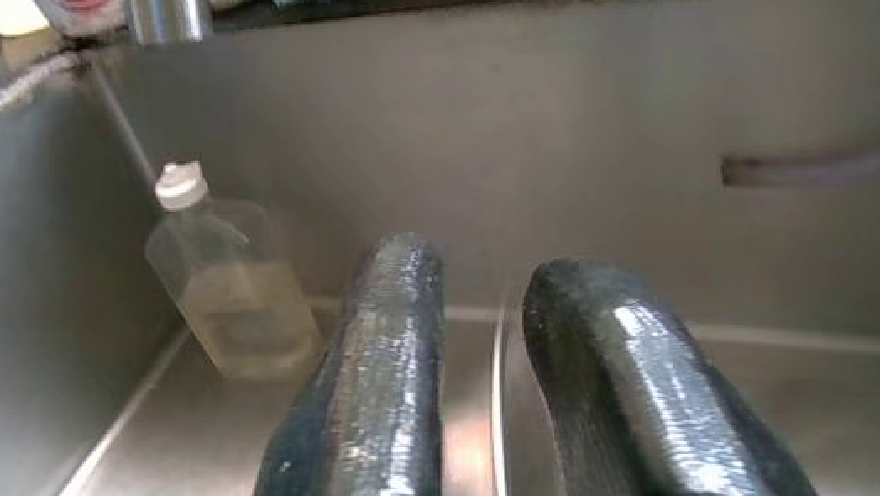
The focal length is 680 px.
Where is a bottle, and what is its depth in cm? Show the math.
Pixel: (214, 251)
Opposite edges: (177, 304), (279, 242)
Apparent size = sqrt((279 - 177)**2 + (304 - 242)**2) = 119 px
True size ~ 7.8 cm
Distance from the camera = focal length * true size / apparent size = 680 * 7.8 / 119 = 44.6 cm
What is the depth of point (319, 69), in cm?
38.4
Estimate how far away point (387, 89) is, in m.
0.379
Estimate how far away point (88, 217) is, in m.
0.443
